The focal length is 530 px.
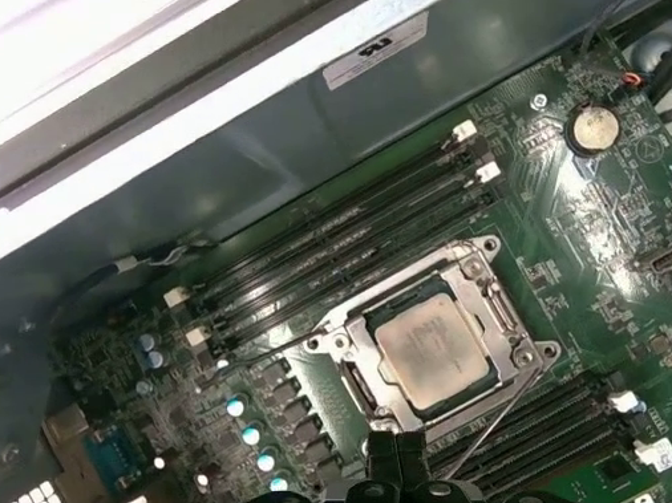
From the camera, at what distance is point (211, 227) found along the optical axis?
0.234 m

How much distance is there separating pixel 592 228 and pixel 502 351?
0.070 metres

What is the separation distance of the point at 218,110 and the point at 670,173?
0.717 feet

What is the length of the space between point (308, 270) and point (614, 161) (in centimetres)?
14.9

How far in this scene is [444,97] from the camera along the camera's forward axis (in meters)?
0.224

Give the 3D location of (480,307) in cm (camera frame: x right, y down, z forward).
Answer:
(6.4, 2.5, 23.2)

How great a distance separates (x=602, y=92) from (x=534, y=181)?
51 mm

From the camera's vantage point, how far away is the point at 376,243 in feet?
0.801

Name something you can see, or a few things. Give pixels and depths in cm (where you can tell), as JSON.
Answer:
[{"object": "thin wire lever", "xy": [477, 443]}, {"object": "silver frame cpu cover", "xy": [505, 316], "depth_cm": 23.3}, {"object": "motherboard", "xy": [631, 194], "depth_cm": 23.3}]

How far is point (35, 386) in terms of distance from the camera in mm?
204

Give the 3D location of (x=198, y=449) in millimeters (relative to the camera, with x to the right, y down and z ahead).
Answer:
(-65, 94, 253)

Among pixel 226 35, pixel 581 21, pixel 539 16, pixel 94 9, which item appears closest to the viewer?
pixel 226 35

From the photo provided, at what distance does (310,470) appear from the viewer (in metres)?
0.247

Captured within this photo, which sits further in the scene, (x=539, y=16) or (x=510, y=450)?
(x=510, y=450)

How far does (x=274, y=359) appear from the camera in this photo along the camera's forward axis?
249 mm

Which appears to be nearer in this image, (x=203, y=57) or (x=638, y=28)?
(x=203, y=57)

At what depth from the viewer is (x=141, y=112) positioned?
101 mm

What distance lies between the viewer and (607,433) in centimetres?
22.9
